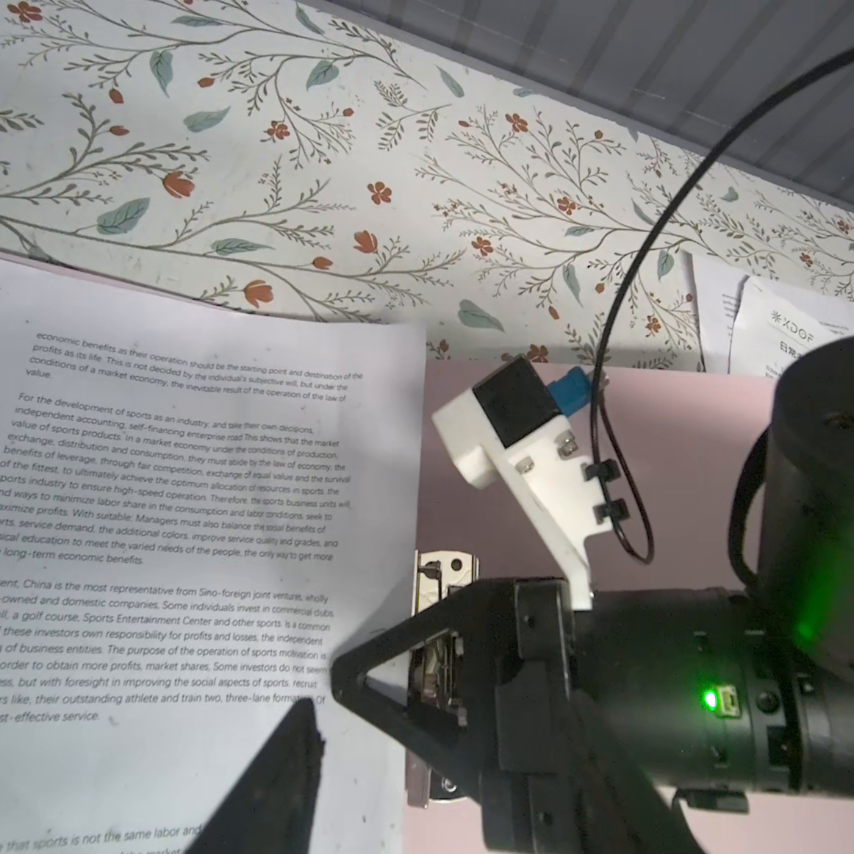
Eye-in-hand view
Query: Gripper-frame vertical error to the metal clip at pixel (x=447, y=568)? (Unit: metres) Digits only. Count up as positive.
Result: -0.074
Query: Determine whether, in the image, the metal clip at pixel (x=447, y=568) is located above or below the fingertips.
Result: above
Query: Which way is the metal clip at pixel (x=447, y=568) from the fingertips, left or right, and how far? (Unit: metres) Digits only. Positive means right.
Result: 0.006
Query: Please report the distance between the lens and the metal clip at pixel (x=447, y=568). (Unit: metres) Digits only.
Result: 0.245
